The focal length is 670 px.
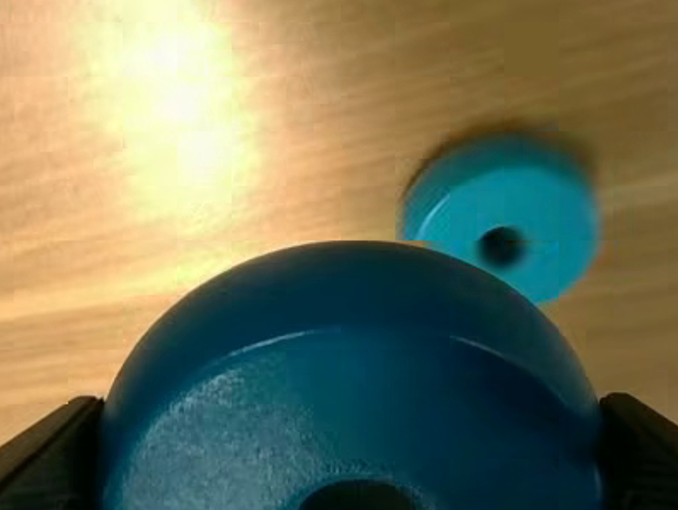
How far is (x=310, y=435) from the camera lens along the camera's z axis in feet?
0.25

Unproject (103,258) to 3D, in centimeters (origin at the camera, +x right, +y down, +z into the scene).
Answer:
(-7.9, 0.1, 22.4)

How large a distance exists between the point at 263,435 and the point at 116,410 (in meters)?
0.02

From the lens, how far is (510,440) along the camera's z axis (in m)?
0.08

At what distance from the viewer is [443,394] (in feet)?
0.24

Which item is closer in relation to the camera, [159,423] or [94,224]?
[159,423]

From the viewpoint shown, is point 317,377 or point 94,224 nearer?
point 317,377

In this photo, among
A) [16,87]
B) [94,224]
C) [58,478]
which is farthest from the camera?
[94,224]

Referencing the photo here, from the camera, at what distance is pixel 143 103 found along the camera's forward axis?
0.636 ft

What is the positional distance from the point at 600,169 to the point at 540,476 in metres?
0.16

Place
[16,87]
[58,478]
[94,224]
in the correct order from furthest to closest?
1. [94,224]
2. [16,87]
3. [58,478]

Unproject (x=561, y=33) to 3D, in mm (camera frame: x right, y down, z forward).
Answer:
(65, -64, 188)

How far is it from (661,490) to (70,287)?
0.20 metres

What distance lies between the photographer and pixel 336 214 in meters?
0.22

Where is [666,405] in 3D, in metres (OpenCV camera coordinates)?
(0.138, 0.063, 0.281)

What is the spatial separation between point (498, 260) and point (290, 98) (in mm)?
82

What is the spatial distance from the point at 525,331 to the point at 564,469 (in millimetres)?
17

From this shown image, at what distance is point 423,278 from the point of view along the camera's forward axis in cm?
7.8

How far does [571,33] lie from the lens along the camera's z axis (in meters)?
0.19

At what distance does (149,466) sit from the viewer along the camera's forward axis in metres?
0.08

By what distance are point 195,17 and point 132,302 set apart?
0.340 ft

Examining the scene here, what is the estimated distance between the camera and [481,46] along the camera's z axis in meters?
0.19

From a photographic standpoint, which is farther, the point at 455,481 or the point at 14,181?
the point at 14,181
